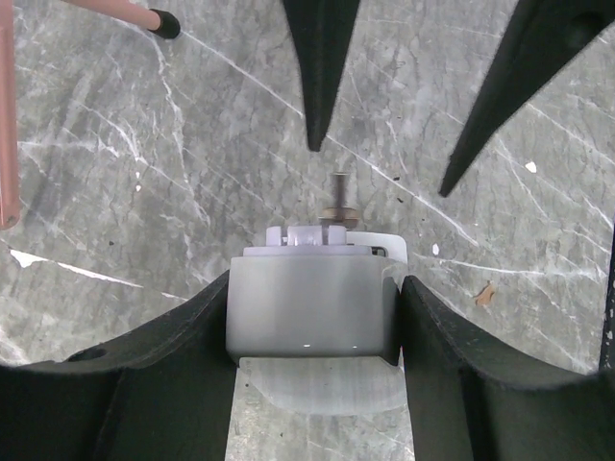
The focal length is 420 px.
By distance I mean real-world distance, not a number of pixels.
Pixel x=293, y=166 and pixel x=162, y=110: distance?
0.114 m
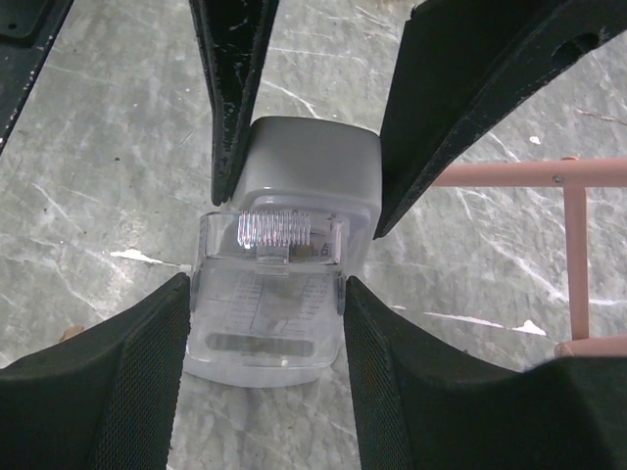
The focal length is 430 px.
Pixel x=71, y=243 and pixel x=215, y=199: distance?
0.207 m
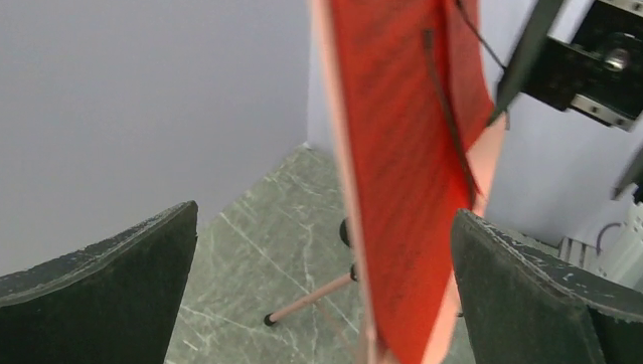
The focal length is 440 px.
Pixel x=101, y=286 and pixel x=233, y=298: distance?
0.783 m
